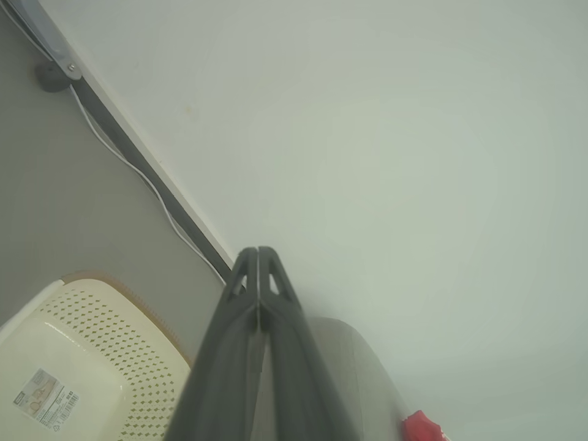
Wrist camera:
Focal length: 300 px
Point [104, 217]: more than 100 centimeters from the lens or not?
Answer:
Nope
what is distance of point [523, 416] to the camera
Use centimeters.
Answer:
The camera is 112.5 centimeters from point [523, 416].
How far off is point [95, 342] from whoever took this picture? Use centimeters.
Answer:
Approximately 45.3 centimeters.
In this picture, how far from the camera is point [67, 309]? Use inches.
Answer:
Estimated at 16.3 inches.
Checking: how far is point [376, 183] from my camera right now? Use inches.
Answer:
27.5 inches or so.
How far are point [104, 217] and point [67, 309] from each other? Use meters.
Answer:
My estimate is 0.241 meters.
